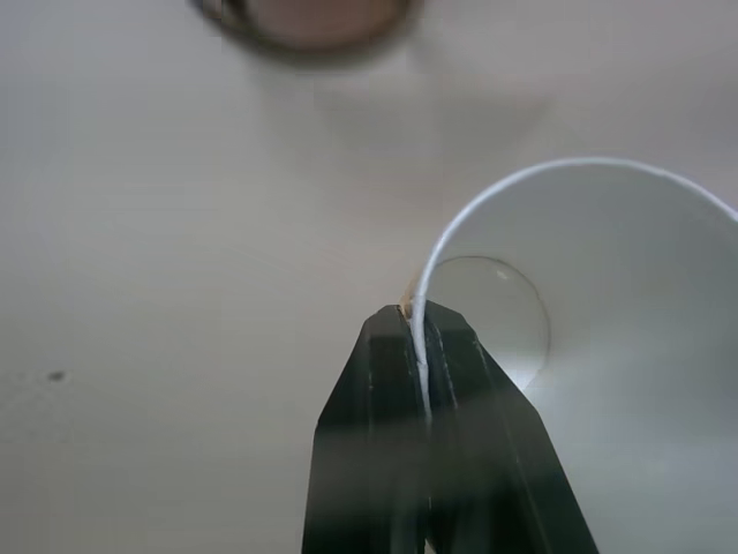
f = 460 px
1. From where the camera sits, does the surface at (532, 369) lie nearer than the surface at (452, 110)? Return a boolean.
True
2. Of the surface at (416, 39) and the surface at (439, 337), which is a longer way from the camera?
surface at (416, 39)
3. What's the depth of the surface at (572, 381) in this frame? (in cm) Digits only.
13.8
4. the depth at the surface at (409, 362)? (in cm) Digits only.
6.9
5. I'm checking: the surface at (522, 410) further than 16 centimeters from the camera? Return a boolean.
False
